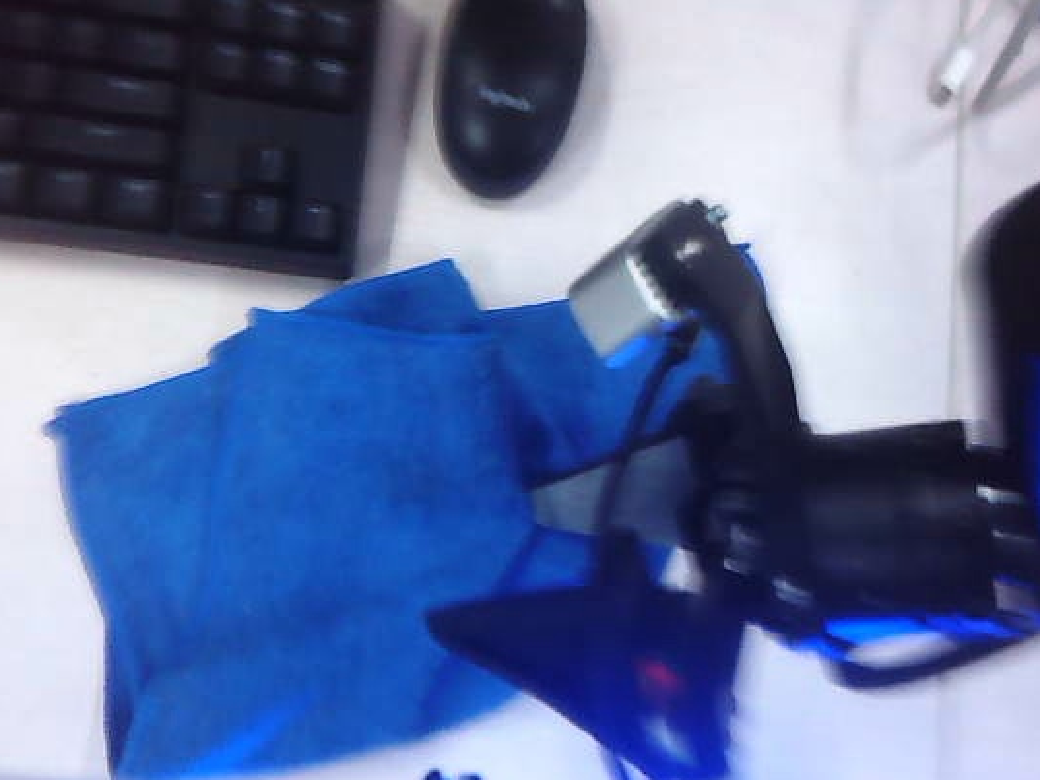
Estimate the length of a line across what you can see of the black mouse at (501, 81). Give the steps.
True size ≈ 6.0 cm
Edges: (437, 72), (579, 92)
Size in pixels = √((579 - 437)² + (92 - 72)²) = 143 px
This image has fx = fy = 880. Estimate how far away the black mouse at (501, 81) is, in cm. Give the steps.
Distance from the camera = focal length × true size / size in pixels = 880 × 6.0 / 143 = 36.9 cm
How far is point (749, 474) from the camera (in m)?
0.238
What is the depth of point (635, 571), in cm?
23.4
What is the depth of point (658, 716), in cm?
21.7
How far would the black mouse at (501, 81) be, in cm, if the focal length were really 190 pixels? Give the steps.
Distance from the camera = focal length × true size / size in pixels = 190 × 6.0 / 143 = 8.0 cm
